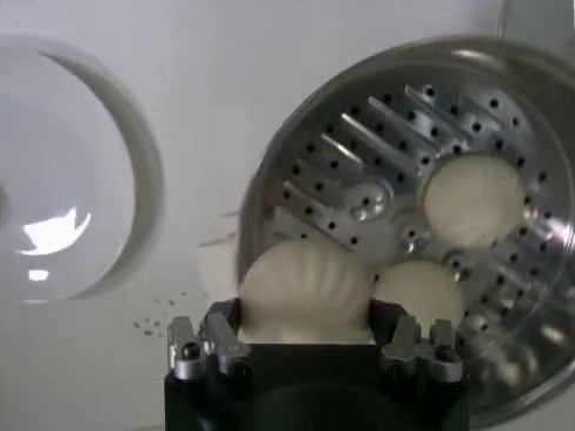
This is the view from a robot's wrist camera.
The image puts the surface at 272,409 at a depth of 13.3 centimetres.
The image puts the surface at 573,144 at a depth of 30.4 centimetres.
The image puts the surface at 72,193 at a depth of 48.7 centimetres.
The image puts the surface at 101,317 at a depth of 53.4 centimetres.
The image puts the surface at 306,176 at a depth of 33.6 centimetres.
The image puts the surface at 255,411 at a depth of 13.2 centimetres.
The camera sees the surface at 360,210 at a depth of 34.2 centimetres.
